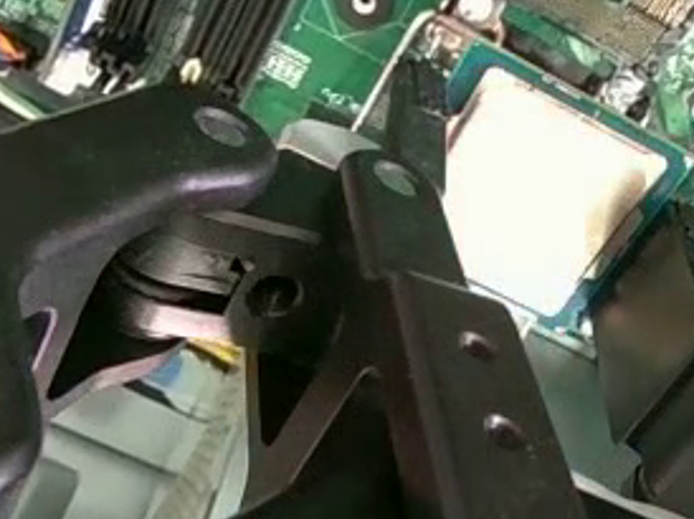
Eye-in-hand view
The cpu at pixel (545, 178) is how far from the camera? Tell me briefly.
The distance from the camera to the cpu at pixel (545, 178) is 14.8 centimeters.

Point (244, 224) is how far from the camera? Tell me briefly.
The distance from the camera to point (244, 224) is 10.7 centimeters.

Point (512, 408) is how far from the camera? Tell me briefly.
The distance from the camera to point (512, 408) is 8.5 centimeters.

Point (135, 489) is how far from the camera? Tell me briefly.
The distance from the camera to point (135, 489) is 29.9 centimeters.

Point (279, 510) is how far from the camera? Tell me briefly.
The distance from the camera to point (279, 510) is 7.5 centimeters.

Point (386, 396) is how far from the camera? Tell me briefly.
The distance from the camera to point (386, 396) is 8.7 centimeters.

